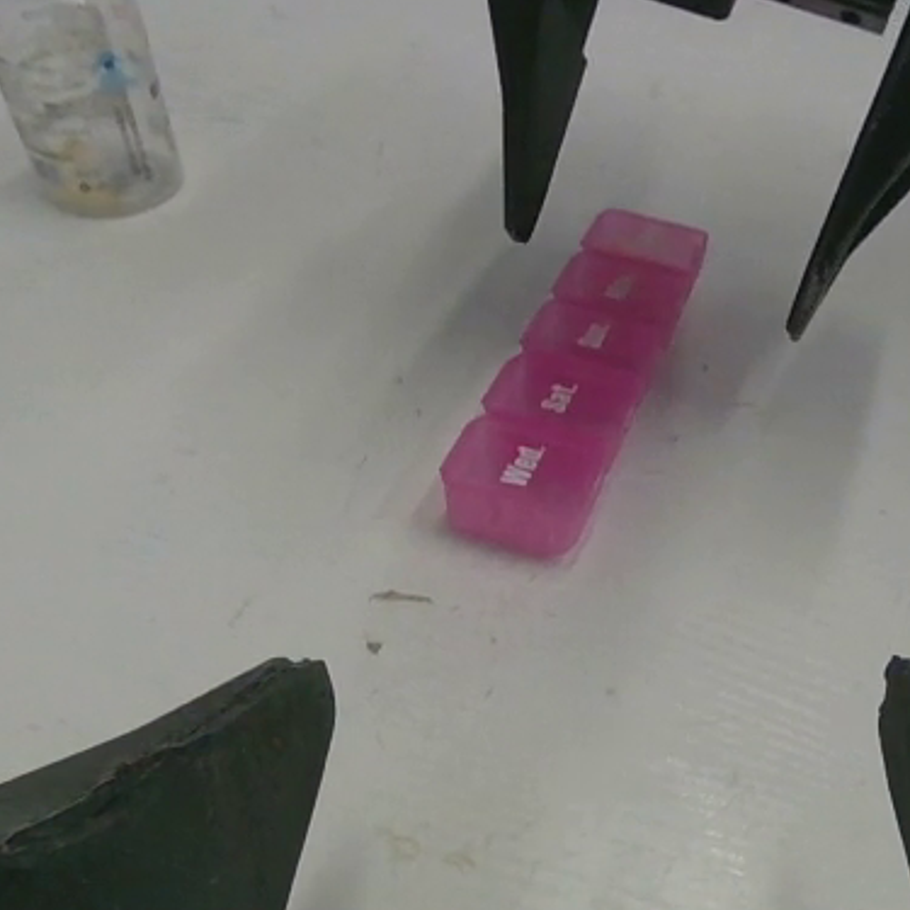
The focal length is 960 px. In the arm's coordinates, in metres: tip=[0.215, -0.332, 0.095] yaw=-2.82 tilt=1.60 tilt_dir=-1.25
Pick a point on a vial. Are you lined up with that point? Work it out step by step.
Vial: at (66, 37)
Spot straight below the gripper: (581, 879)
Error right in the image ≈ -0.173 m
Error up in the image ≈ 0.239 m
Image right, in the arm's axes = (cos(yaw), sin(yaw)) = (cos(-2.82), sin(-2.82)) = (-0.949, -0.316)
Image up, in the arm's axes = (-sin(yaw), cos(yaw)) = (0.316, -0.949)
Move = error right · image right + error up · image up = -0.173 · (-0.949, -0.316) + 0.239 · (0.316, -0.949) = (0.240, -0.172) m
Target = tip + move = (0.215, -0.332) + (0.240, -0.172) = (0.455, -0.504) m
Distance to move = √(0.240² + (-0.172)²) = 0.295 m
Lined up (within 0.02 m)? 0.295 ≥ 0.02, so no
